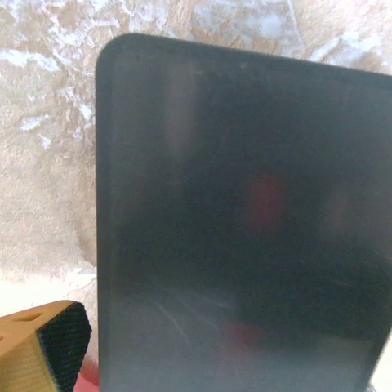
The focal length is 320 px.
1. Fingertips: closer than 0.7 in to the slab at [272, 229]? (yes/no)
No.
